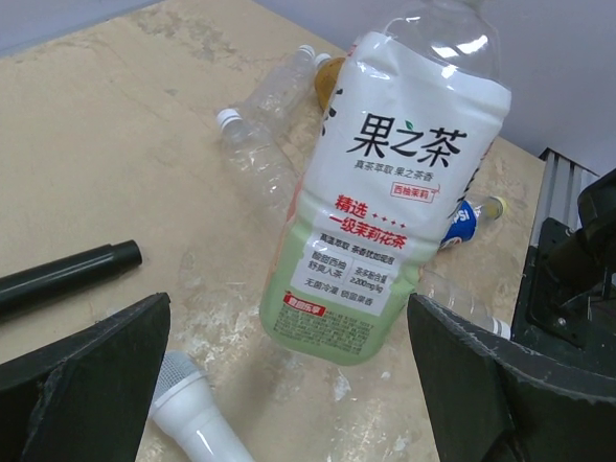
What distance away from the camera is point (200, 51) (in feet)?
2.074

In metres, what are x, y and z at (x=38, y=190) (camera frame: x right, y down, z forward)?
(-0.272, -0.040, 0.408)

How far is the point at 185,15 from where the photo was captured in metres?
0.690

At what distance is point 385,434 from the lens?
348 millimetres

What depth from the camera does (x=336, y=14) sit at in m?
0.742

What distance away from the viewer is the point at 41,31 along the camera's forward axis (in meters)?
0.574

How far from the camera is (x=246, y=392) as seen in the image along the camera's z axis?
0.340 metres

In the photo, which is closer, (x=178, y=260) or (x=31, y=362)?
(x=31, y=362)

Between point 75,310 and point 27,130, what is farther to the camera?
point 27,130

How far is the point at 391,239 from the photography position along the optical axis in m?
0.205

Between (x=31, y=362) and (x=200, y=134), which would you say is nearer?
(x=31, y=362)

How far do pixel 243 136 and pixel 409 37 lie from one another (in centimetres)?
32.5

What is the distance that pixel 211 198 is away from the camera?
0.459 m

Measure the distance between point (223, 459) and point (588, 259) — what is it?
440 millimetres

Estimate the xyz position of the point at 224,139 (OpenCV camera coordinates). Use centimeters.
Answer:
(-9.9, -10.8, 48.4)

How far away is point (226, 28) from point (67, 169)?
1.312ft

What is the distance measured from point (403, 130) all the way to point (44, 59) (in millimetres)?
549

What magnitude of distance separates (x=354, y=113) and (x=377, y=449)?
285mm

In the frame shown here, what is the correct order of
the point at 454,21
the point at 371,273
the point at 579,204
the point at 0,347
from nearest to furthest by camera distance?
the point at 454,21, the point at 371,273, the point at 0,347, the point at 579,204

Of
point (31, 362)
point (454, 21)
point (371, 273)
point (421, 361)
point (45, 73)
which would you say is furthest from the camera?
point (45, 73)

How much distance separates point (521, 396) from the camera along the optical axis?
7.1 cm

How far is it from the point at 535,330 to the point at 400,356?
0.592 feet

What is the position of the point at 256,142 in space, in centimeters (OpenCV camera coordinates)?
(-5.9, -10.2, 47.5)
